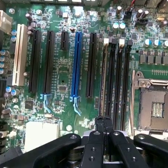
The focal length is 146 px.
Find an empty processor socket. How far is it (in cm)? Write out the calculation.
Position in the image: (158, 107)
Endpoints: (156, 131), (158, 89)
Span in the image = sqrt((158 - 156)**2 + (131 - 89)**2) = 42 px
Physical span ~ 5.7 cm
Distance from the camera = focal length * physical span / span in the image = 146 * 5.7 / 42 = 19.8 cm
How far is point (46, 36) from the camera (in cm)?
21.2
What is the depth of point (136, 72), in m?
0.203
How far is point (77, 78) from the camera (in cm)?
20.0
